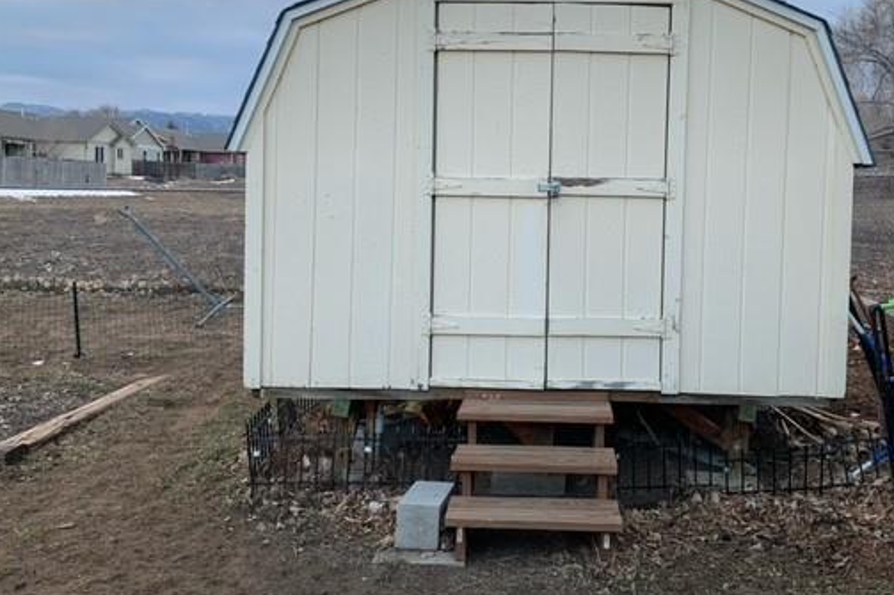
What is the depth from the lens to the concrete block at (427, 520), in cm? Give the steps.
Edge pixels: (428, 480), (412, 551)
True span across the view ≈ 32.7 cm
Span in pixels = √((428 − 412)² + (551 − 480)²) = 73 px
Focal length ≈ 880 px
Depth = focal length × true span / span in pixels = 880 × 32.7 / 73 = 394.2 cm
